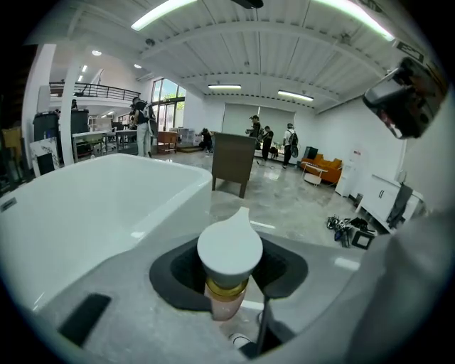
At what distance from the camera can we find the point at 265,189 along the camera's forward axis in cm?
168.4

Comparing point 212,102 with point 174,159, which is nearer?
point 174,159

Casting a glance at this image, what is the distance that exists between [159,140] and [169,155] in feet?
2.059

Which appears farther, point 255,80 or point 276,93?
point 276,93

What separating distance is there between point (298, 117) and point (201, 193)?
219.70 inches

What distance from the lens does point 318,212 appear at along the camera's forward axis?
3.908 ft

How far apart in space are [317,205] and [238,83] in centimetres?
437.7

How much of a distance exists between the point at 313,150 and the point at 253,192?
4.209 meters

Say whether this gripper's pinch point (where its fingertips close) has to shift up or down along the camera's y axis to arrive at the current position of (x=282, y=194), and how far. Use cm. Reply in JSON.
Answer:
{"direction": "down", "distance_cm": 20.3}

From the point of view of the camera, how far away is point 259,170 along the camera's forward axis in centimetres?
288.9

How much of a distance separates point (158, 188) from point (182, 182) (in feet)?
0.477

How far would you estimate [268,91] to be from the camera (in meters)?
3.375

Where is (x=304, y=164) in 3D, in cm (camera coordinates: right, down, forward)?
(306.5, -56.4, 371.3)

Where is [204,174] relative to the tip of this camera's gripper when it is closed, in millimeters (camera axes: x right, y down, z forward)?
(-83, -65, 240)

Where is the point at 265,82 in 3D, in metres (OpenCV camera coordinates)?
(1.253, -3.183, 2.724)

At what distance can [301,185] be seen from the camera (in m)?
2.149

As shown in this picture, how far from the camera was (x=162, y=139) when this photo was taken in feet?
9.873

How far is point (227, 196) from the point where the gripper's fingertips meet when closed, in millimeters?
1260

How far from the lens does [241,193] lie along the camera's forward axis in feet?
4.394

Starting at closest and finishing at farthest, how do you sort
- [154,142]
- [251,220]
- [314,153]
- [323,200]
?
[251,220], [323,200], [154,142], [314,153]

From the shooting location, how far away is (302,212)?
46.75 inches

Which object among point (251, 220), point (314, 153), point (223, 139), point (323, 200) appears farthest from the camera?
point (314, 153)

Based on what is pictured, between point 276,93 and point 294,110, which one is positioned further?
point 294,110

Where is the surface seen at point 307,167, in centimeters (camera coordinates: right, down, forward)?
(291.8, -38.7, 337.9)

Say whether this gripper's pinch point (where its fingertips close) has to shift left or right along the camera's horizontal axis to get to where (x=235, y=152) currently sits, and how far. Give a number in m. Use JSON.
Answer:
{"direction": "right", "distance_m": 0.082}

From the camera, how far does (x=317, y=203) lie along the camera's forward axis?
144.2 cm

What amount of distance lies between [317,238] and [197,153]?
4.071m
